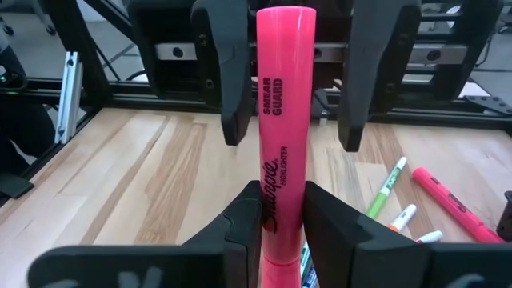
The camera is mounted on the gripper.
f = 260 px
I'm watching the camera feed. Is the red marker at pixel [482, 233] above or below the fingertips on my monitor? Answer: below
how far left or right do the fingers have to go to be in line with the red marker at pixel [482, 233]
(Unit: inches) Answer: right 9.2 in
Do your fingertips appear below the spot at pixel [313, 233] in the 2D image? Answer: no
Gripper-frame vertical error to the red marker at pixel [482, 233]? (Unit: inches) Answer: down 5.1 in
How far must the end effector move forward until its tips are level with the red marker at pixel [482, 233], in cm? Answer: 13.0 cm
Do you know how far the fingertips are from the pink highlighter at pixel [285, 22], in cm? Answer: 6.4 cm
